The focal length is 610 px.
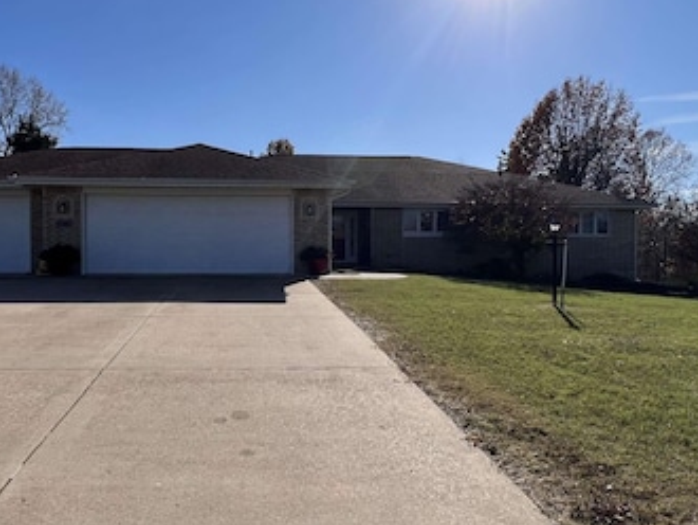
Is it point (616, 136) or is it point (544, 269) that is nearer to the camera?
point (544, 269)

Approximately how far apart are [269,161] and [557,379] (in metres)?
13.6

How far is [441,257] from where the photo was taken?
936 inches

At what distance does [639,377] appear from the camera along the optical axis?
642cm

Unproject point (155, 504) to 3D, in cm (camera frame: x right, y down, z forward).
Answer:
(-109, 135, 334)

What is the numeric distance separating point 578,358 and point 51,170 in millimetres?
15008

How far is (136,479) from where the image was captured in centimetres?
365

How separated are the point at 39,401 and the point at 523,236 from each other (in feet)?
61.2

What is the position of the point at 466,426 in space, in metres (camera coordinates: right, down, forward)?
(0.88, 1.26, 4.86)

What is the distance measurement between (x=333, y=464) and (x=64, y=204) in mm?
14205

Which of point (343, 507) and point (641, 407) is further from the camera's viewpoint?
point (641, 407)

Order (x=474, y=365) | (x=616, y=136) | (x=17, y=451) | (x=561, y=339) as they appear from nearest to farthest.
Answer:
1. (x=17, y=451)
2. (x=474, y=365)
3. (x=561, y=339)
4. (x=616, y=136)

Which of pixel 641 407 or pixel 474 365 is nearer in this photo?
pixel 641 407

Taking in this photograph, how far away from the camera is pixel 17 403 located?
5035 millimetres

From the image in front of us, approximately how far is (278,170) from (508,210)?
28.9 ft

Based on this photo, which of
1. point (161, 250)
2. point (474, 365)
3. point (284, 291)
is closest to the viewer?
point (474, 365)

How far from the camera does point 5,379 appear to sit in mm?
5724

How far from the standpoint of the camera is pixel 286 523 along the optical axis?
3224 mm

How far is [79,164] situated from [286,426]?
1530 cm

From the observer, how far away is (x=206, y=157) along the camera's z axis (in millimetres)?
17565

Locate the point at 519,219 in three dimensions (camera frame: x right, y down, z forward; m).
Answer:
(5.68, -1.48, 21.61)

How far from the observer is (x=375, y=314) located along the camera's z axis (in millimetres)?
10461

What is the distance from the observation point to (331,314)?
10.5 meters
